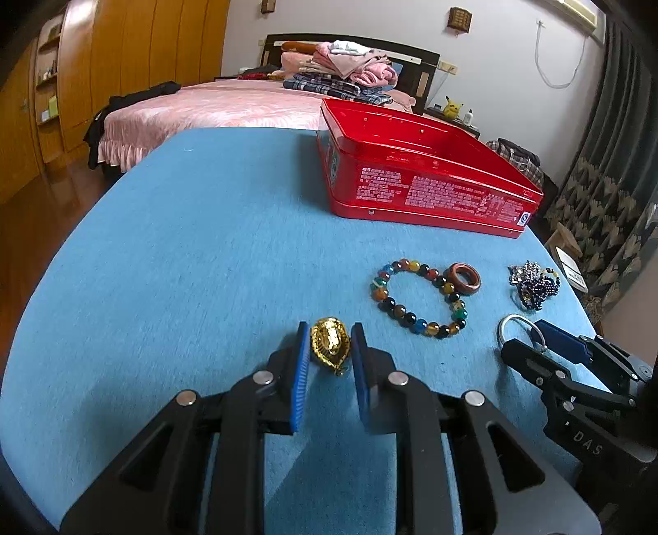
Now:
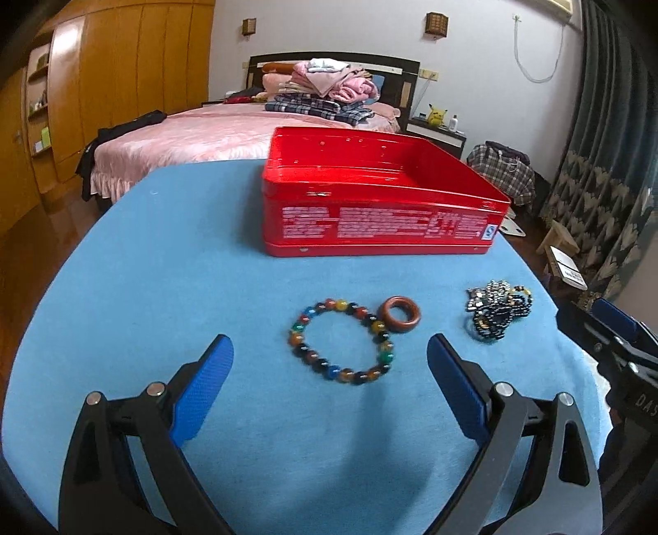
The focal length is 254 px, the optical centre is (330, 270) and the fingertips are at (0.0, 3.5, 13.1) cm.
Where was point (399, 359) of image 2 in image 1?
[468, 318]
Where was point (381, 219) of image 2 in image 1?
[443, 193]
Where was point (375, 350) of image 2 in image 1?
[448, 309]
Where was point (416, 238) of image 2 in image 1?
[467, 215]
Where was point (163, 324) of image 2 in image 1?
[225, 278]
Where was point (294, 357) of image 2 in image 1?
[380, 311]
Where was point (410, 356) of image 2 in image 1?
[475, 316]
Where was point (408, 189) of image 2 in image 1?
[469, 168]
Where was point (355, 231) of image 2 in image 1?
[420, 201]
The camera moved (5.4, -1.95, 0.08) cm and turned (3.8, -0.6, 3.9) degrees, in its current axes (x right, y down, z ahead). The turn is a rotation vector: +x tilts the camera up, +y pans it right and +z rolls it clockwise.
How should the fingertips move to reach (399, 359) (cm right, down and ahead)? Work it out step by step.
Match in image 1: (468, 318)
Lens distortion: too large to triangulate
Depth by eye ≈ 14.6 cm
Right of the camera ≈ 4.3 cm
Down from the camera ≈ 5.5 cm
From the fingertips = (right, down, depth) - fingertips = (4.3, 5.5, 14.6) - (0.0, 3.5, 13.1) = (4.3, 2.0, 1.5) cm
Would closing now pinch that exact spot? no
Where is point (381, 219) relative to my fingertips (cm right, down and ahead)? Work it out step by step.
Match in image 1: (443, 193)
Lens distortion: too large to triangulate
Depth by eye ≈ 19.6 cm
Right of the camera = (x - centre x) × depth / focal length = (381 - 330) × 19.6 / 254 = 3.9 cm
Down from the camera = (y - centre y) × depth / focal length = (219 - 270) × 19.6 / 254 = -3.9 cm
From the fingertips = (right, down, depth) - fingertips = (3.9, -3.9, 19.6) - (0.0, 3.5, 13.1) = (3.9, -7.4, 6.5) cm
Would closing now pinch that exact spot? no
